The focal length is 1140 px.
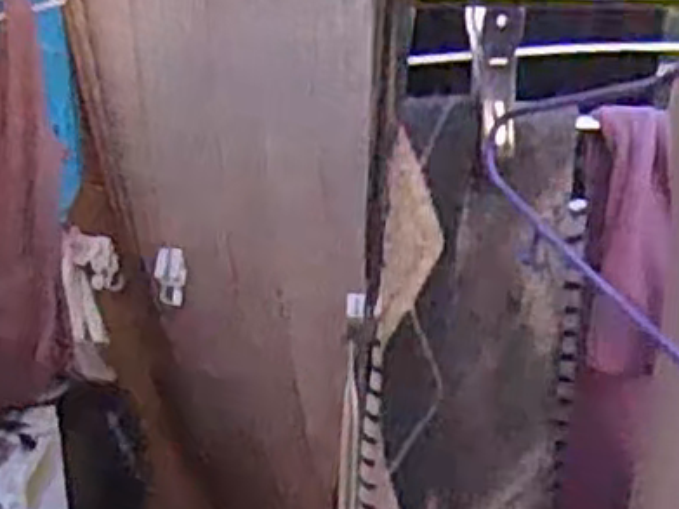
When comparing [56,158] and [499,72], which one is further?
[56,158]

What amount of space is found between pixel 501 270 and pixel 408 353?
0.074 m

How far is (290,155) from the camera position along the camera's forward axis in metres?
2.058

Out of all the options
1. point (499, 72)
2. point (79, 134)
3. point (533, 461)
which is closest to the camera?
point (499, 72)

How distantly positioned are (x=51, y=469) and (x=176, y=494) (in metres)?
0.353

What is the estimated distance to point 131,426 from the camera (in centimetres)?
218.4

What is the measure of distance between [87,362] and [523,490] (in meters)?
1.571

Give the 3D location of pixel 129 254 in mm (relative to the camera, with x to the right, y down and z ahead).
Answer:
(-377, 0, 2037)

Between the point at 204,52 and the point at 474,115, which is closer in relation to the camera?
the point at 474,115

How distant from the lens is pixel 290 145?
80.74 inches

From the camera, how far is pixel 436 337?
691 millimetres

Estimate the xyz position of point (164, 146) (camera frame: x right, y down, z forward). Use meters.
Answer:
(-0.303, -0.185, 1.970)

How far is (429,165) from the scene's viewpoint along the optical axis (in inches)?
25.99

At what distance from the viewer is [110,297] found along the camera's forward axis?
215.3 centimetres

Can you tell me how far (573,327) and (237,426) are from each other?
143.4cm

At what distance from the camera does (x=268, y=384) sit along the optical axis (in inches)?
81.79

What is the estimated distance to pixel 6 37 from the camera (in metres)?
1.621

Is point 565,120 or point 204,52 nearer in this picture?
point 565,120

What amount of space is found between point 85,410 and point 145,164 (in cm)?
53.7

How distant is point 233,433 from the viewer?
83.01 inches

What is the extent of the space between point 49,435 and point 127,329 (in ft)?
1.075

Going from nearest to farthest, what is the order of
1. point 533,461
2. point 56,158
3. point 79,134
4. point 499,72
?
point 499,72 → point 533,461 → point 56,158 → point 79,134

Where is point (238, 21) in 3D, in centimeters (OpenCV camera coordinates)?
(-17.5, -40.1, 199.1)
